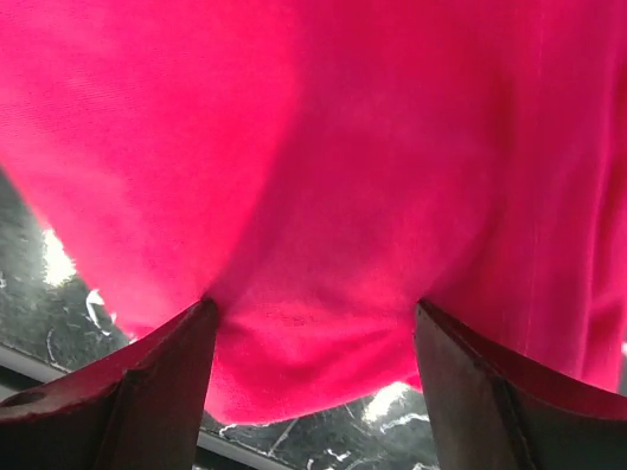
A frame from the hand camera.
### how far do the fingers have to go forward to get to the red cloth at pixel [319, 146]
Estimated 1.6 cm.

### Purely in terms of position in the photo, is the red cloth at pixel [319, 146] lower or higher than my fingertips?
In the photo, the red cloth at pixel [319, 146] appears higher than the fingertips.

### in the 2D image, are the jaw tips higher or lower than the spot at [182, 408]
In the 2D image, the jaw tips appear higher than the spot at [182, 408].

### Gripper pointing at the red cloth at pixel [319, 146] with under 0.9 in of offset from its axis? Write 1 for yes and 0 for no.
0

